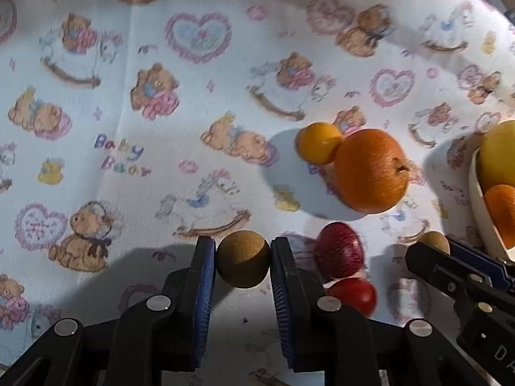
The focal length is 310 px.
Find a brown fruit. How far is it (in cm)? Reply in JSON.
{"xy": [243, 259], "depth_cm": 10.9}
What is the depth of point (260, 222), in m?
0.157
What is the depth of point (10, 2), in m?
0.123
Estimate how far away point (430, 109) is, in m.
0.202
